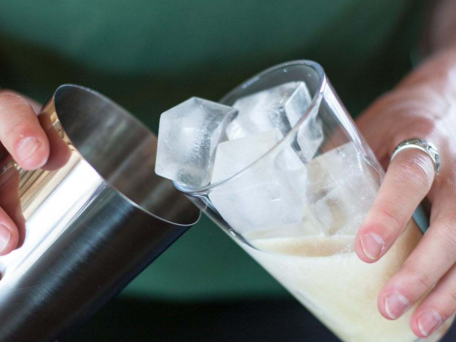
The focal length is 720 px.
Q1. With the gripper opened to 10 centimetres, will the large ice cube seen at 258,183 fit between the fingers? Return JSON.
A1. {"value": true}

